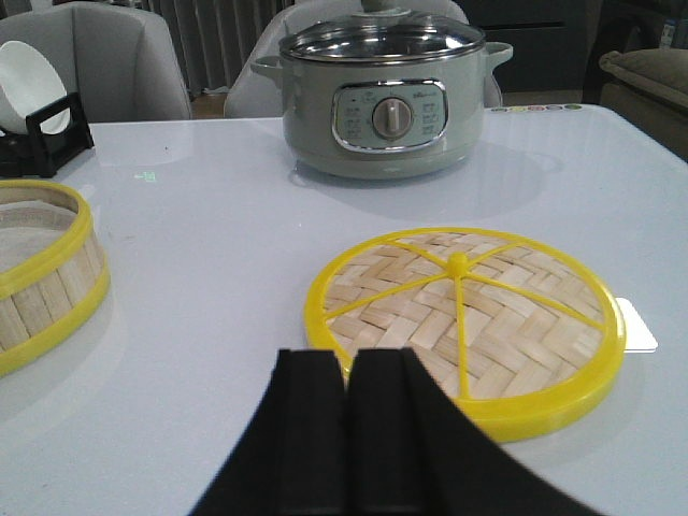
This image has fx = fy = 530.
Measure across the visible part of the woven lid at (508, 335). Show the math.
True size ≈ 21.2 cm
Edges: (335, 260), (611, 381)
Size in the image = √((611 − 335)² + (381 − 260)²) = 301 px
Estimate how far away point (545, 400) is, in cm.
29.2
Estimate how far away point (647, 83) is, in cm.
134.7
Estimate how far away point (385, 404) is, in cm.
9.5
